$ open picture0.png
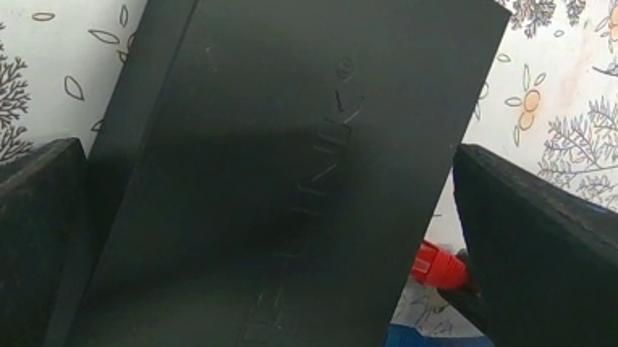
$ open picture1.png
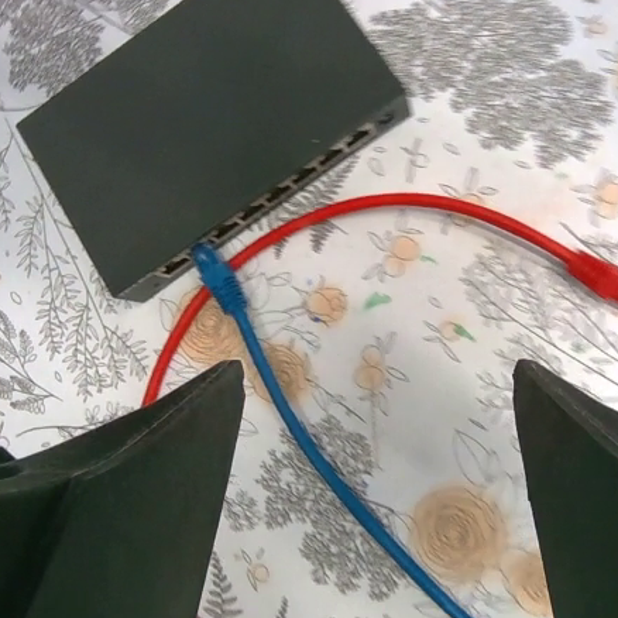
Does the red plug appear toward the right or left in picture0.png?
Right
